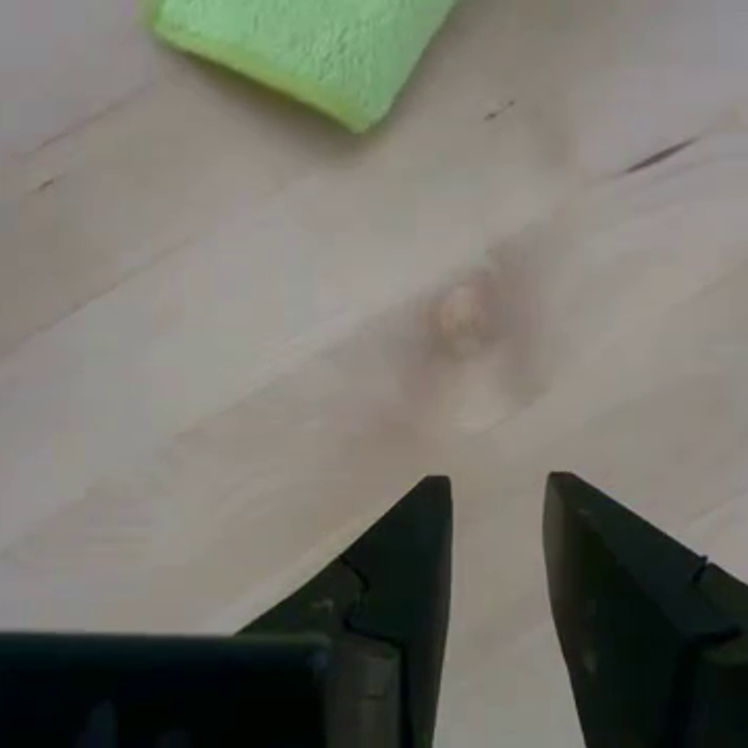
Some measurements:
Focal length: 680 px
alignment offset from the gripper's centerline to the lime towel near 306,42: left by 2 inches, then up by 3 inches
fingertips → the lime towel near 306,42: 6 inches
